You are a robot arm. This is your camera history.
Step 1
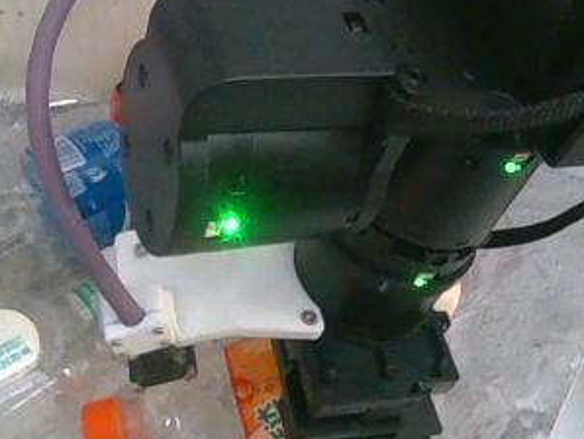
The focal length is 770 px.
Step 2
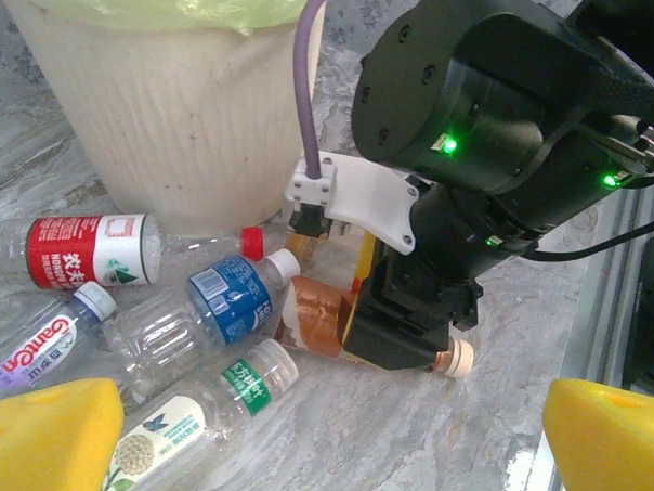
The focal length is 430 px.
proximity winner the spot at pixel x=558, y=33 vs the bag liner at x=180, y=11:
The spot at pixel x=558, y=33.
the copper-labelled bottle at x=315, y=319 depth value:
33 centimetres.
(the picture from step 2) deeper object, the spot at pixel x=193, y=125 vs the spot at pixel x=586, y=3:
The spot at pixel x=193, y=125.
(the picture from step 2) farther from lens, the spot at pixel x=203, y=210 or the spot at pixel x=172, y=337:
The spot at pixel x=203, y=210.
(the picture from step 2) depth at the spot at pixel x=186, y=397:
28 centimetres.
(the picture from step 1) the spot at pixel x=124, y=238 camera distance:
27 centimetres.
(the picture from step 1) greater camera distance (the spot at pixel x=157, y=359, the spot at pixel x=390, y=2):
The spot at pixel x=157, y=359.
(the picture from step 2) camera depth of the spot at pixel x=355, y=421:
34 centimetres.
